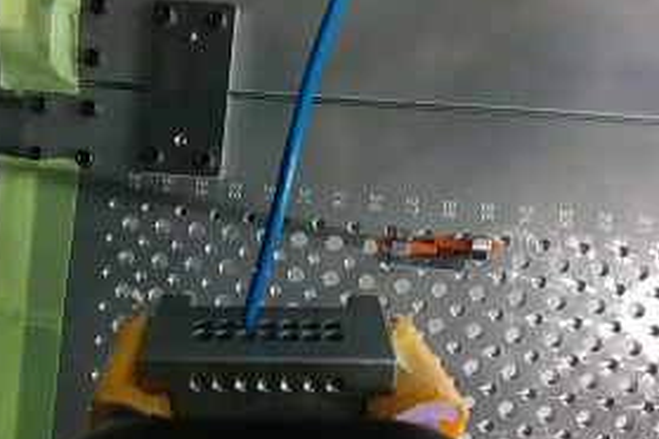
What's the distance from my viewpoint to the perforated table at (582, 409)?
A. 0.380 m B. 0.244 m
A
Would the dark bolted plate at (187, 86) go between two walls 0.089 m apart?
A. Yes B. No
A
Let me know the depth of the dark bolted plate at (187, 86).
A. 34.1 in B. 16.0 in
B
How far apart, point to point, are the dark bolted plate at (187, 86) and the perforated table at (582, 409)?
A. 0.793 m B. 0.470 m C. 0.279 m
C
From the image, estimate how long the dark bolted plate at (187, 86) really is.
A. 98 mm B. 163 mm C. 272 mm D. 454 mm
A
